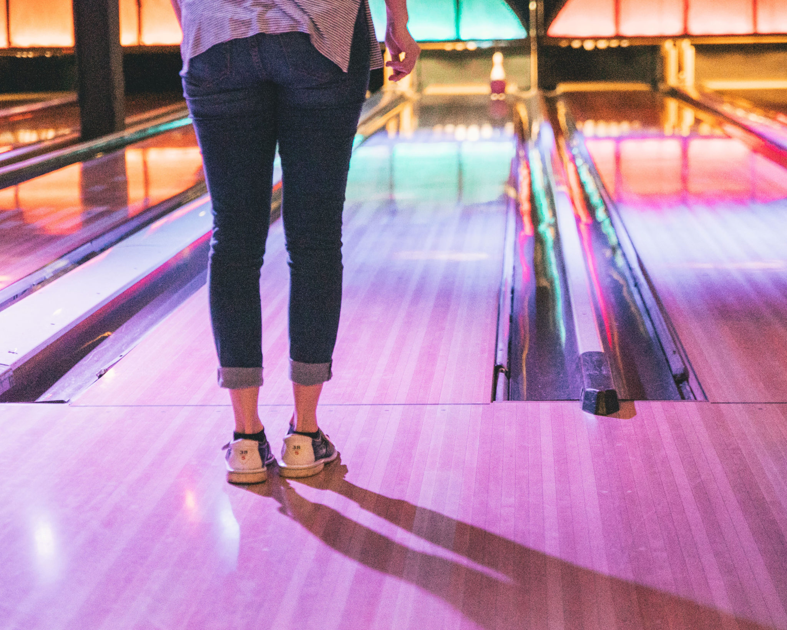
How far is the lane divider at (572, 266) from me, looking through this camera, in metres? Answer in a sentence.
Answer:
The lane divider at (572, 266) appears at a camera distance of 4.655 metres.
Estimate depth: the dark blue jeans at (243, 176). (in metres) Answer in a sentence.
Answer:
The camera is separated from the dark blue jeans at (243, 176) by 2.970 metres.
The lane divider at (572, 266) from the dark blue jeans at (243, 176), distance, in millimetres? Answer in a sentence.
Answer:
The vector from the lane divider at (572, 266) to the dark blue jeans at (243, 176) has a length of 1935 millimetres.
